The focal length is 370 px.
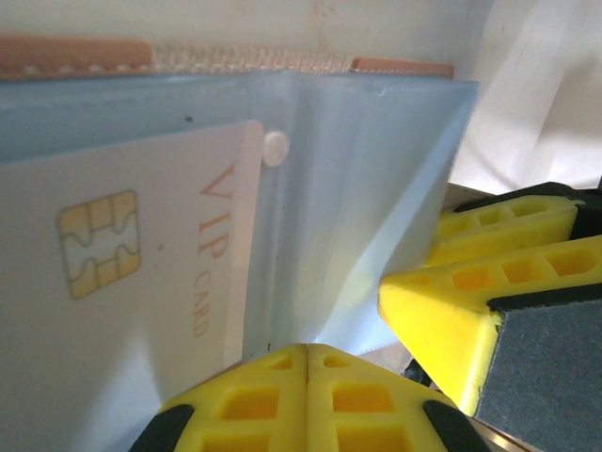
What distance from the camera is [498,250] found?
121mm

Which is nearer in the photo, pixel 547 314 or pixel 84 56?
pixel 84 56

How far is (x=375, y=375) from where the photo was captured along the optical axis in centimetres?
7.3

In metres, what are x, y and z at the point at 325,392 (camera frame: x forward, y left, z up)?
(0.068, -0.004, -0.031)

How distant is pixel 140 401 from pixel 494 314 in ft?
0.250

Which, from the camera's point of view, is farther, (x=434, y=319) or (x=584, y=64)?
(x=584, y=64)

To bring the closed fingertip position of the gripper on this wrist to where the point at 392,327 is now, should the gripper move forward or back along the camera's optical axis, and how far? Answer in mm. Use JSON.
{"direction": "forward", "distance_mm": 22}

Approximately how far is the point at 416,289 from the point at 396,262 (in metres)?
0.013

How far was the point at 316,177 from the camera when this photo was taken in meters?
0.077

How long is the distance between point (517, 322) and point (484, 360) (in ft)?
0.044

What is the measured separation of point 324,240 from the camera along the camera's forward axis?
88 millimetres

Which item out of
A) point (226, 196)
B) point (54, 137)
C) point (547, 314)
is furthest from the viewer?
point (547, 314)

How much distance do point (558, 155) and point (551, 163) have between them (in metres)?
0.013

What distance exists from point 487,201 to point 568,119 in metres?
0.505

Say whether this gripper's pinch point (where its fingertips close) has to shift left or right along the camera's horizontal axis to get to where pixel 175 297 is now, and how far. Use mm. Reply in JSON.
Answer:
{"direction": "left", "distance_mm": 21}

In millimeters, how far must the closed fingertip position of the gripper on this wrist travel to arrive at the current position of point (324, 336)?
13

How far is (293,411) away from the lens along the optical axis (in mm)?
61

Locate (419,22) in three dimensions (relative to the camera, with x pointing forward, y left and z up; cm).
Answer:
(9.6, -3.1, 5.3)

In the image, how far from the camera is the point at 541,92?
36.4 cm

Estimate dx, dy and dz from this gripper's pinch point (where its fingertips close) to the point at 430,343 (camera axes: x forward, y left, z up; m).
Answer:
(0.010, -0.034, 0.002)

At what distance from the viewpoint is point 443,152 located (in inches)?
4.09

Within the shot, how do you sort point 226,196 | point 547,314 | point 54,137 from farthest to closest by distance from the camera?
point 547,314
point 226,196
point 54,137

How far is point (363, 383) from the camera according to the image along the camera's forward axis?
71 millimetres

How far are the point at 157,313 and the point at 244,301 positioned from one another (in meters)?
0.021

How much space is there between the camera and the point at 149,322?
0.056m

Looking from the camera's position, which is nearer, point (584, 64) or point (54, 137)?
point (54, 137)

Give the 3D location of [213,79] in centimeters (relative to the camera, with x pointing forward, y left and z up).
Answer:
(5.0, 1.2, 2.0)
